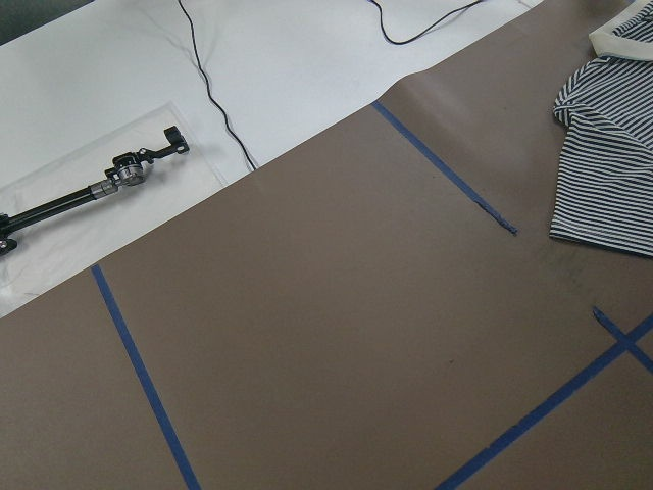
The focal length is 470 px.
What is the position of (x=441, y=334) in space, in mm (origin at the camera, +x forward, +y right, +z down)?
(470, 113, 86)

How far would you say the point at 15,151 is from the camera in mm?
799

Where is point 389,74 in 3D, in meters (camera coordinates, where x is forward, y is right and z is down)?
(0.798, 0.105, -0.292)

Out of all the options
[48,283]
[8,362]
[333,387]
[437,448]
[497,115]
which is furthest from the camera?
[48,283]

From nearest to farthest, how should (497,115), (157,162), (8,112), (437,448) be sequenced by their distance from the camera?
1. (437,448)
2. (497,115)
3. (157,162)
4. (8,112)

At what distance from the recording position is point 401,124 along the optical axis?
1.977 feet

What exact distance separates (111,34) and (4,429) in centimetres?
75.8

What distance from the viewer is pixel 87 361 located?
49.8 cm

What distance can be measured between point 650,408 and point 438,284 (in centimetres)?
21.4

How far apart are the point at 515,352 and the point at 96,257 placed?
0.567 m

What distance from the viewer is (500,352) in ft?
1.491

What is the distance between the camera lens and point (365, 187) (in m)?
0.563

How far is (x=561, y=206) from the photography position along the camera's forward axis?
521 mm

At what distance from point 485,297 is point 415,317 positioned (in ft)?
0.242

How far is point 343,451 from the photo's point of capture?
42.8cm

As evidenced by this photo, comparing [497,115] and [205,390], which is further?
[497,115]

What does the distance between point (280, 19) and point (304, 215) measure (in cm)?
52.2

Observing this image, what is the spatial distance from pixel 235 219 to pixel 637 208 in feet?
1.463

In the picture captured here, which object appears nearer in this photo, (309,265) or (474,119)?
(309,265)

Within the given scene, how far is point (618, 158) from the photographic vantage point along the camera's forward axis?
1.771ft

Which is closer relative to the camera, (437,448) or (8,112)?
(437,448)

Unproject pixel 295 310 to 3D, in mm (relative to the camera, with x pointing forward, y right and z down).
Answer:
(500, -33, 66)

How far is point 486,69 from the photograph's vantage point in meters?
0.631
